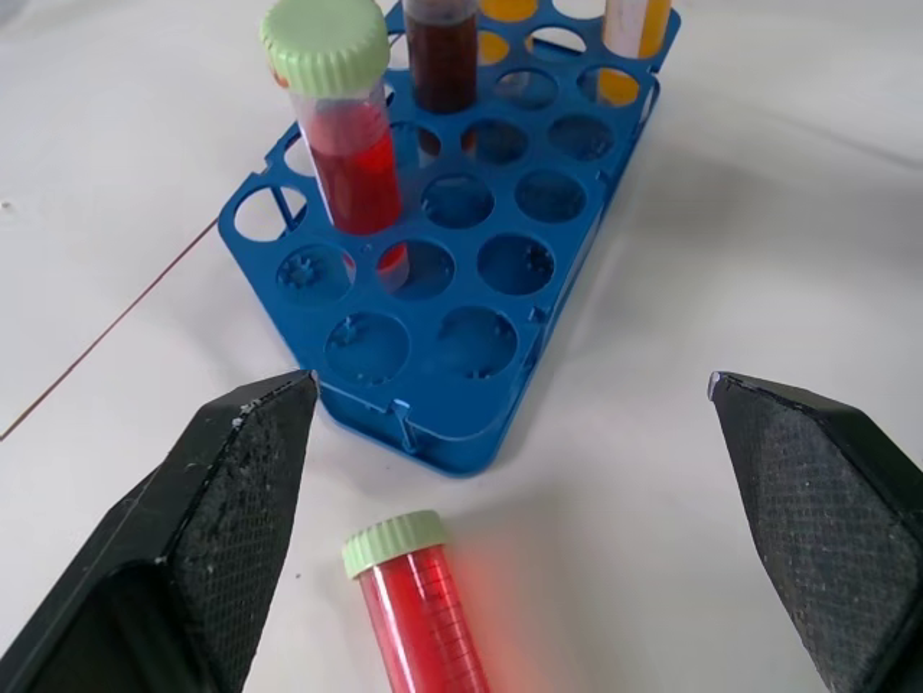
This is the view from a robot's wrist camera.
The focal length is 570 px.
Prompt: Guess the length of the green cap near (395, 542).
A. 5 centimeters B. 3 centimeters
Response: B.

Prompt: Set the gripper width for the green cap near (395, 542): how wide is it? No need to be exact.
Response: 1 centimeter

